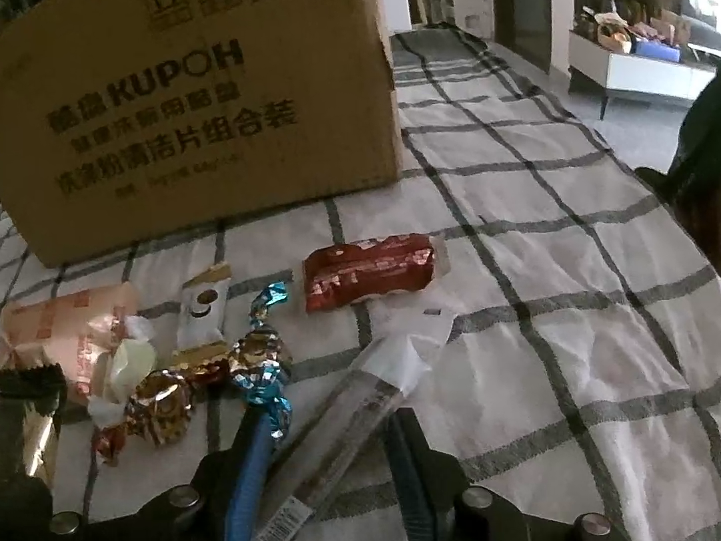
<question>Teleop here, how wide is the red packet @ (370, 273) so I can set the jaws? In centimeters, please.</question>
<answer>Best guess: 2.3 centimeters.</answer>
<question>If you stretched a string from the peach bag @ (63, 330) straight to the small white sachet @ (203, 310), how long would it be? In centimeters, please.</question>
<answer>About 6.4 centimeters apart.</answer>
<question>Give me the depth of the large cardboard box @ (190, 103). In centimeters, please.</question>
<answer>About 16.1 centimeters from the camera.</answer>
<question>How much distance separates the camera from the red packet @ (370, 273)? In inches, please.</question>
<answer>Roughly 6.1 inches from the viewpoint.</answer>
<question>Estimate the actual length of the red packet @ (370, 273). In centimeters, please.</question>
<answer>Around 5.2 centimeters long.</answer>
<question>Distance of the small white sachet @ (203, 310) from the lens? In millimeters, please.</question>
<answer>Roughly 163 millimeters.</answer>
